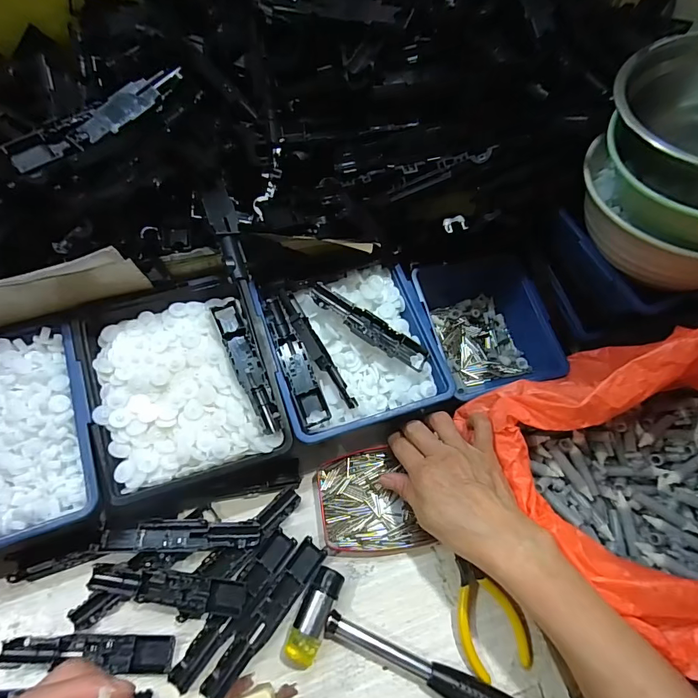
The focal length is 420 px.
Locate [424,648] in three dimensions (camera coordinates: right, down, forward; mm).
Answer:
(57, 227, 316)

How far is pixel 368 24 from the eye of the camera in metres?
0.31

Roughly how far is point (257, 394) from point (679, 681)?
1.068ft

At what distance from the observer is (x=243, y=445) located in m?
0.33

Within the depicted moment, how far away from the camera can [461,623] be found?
315 millimetres

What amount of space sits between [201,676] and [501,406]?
0.980ft

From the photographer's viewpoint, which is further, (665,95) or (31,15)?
(31,15)

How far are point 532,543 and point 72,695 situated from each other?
265 millimetres

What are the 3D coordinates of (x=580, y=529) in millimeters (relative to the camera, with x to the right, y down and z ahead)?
(182, 143, 330)

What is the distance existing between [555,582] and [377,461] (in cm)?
15.9

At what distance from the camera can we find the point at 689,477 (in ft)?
1.15

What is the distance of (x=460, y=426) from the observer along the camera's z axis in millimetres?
370

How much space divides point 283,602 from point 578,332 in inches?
14.44

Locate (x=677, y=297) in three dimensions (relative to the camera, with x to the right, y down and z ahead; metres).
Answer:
(0.272, -0.043, 0.346)

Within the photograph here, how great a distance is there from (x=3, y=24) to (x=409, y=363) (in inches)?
18.83

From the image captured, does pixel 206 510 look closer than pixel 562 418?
No

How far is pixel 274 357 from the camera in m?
0.35

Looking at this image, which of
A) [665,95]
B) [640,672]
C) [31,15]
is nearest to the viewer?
[640,672]

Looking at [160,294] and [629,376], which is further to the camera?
[160,294]

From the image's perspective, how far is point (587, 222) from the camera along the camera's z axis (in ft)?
1.18

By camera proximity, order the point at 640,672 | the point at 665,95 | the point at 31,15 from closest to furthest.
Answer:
the point at 640,672, the point at 665,95, the point at 31,15

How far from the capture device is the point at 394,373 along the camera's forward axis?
14.95 inches

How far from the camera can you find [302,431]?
1.094 ft
